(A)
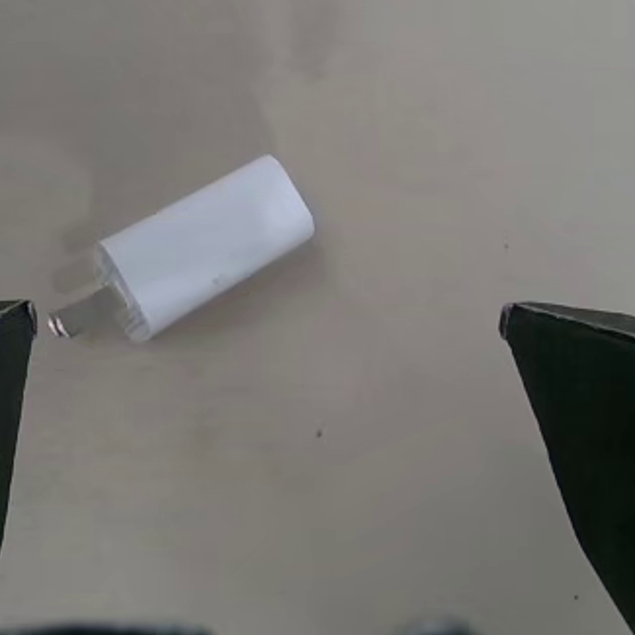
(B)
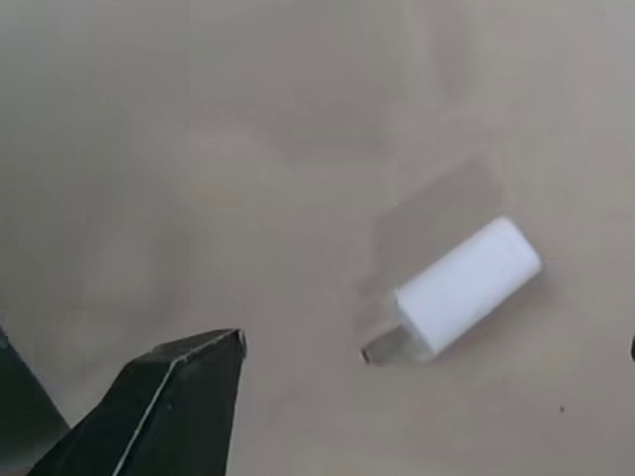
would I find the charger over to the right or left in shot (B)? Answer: right
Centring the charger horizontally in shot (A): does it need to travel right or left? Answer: right
